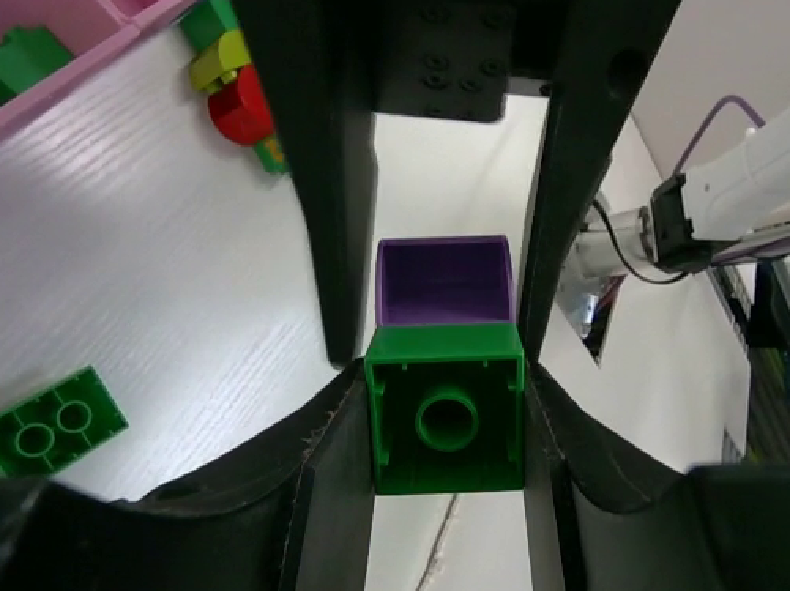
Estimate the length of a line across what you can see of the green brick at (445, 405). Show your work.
Real span ≈ 3.5 cm
Opposite edges: (443, 325), (448, 492)
Span in the image = sqrt((448 - 443)^2 + (492 - 325)^2) = 167 px
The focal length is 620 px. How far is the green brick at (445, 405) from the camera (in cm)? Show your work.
Distance from the camera = focal length * real span / span in the image = 620 * 3.5 / 167 = 13.0 cm
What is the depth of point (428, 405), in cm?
13.0
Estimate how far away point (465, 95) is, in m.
0.164
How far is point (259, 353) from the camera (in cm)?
34.9
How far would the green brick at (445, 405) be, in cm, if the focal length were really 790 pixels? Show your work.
Distance from the camera = focal length * real span / span in the image = 790 * 3.5 / 167 = 16.6 cm
